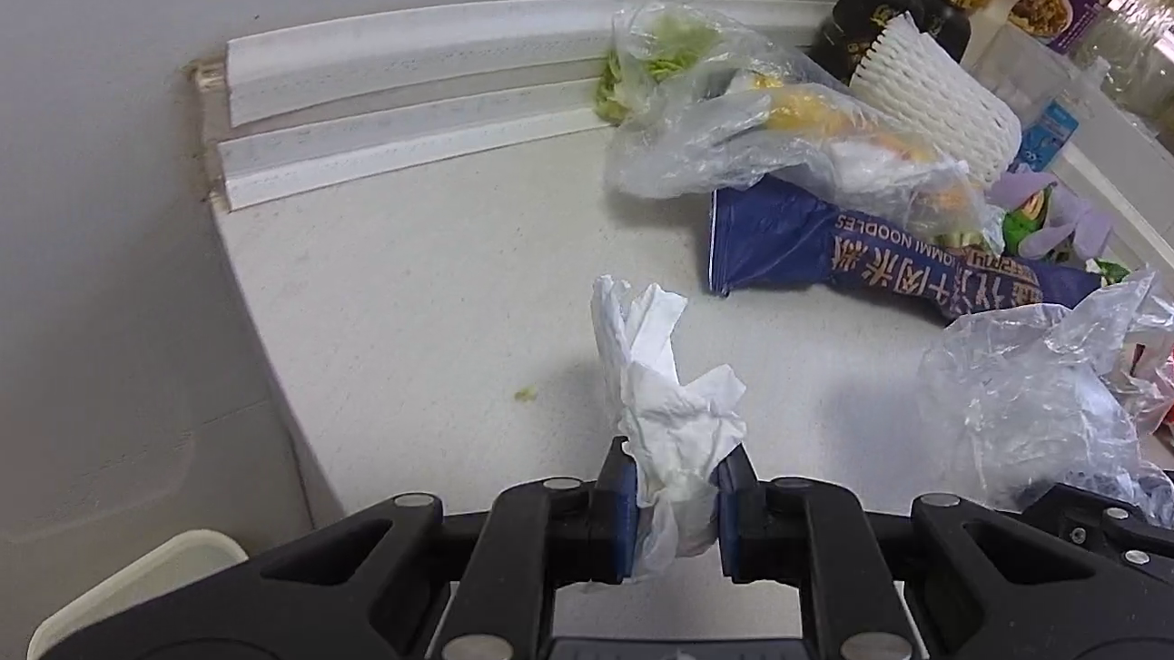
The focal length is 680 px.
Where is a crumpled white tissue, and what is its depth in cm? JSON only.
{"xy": [668, 398], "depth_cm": 14.2}
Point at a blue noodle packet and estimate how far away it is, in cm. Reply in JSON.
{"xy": [827, 249], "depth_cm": 30.1}
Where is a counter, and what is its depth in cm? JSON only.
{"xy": [464, 262], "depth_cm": 25.3}
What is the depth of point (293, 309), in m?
0.210
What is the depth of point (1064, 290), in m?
0.357
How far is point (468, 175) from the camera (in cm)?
28.6
